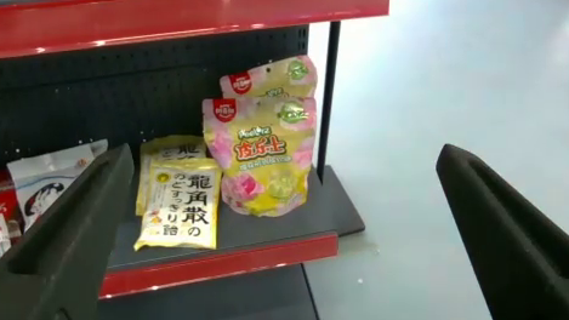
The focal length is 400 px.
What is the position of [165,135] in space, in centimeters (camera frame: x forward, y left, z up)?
(80.5, 24.4, 5.0)

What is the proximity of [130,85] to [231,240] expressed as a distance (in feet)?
1.108

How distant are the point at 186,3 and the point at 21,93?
0.505m

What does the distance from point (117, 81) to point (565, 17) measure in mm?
2537

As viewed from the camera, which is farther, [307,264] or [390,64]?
[390,64]

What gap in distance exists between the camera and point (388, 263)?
50.47 inches

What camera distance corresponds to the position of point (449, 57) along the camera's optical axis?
80.08 inches

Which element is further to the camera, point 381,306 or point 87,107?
point 381,306

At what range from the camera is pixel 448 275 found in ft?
4.173

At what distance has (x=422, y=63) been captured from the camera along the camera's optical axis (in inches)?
78.14

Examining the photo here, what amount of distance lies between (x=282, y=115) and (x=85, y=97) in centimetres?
37.7

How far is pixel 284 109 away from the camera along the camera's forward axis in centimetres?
60.4

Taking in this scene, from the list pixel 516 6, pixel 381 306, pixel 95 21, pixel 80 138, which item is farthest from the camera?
pixel 516 6

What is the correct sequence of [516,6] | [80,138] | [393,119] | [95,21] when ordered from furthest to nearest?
[516,6], [393,119], [80,138], [95,21]

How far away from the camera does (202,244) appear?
0.624m

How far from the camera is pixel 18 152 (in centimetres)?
74.3

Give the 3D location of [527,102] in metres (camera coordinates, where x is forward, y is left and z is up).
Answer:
(1.871, -1.074, 0.254)

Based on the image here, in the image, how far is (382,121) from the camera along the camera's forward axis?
1717 mm

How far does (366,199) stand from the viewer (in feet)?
4.756

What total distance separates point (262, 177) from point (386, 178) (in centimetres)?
97.0

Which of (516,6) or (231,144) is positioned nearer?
(231,144)

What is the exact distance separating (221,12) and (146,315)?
2.737ft

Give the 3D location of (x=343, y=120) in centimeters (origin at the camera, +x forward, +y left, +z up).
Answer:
(170.9, -24.7, 16.3)
